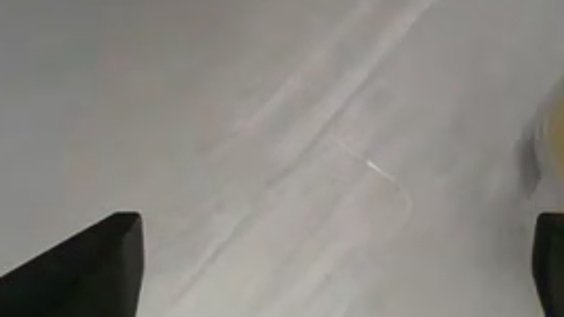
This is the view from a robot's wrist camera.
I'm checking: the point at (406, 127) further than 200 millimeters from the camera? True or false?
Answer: true
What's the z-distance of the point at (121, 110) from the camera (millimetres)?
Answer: approx. 250 millimeters
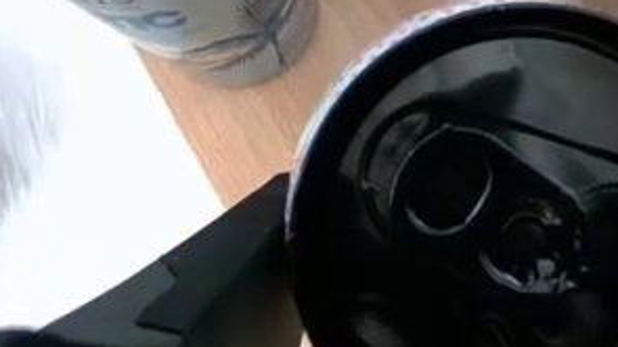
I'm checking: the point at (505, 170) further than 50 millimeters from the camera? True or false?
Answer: true
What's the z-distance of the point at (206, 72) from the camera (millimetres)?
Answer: approx. 218 millimeters
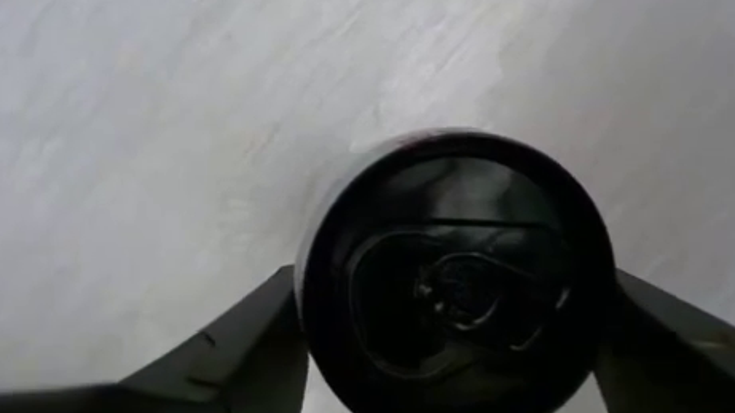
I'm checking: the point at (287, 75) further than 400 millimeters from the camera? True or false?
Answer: false
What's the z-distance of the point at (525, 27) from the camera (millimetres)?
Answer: approx. 241 millimeters
